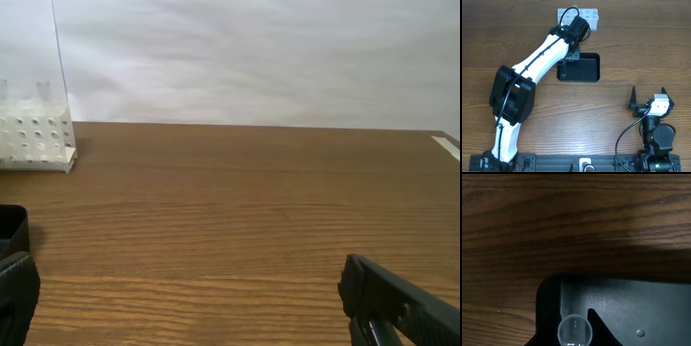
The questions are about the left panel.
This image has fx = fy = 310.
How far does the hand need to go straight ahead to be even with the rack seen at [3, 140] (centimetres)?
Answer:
~30.8 centimetres.
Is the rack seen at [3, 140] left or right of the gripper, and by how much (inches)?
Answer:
Left: 11.2 inches.
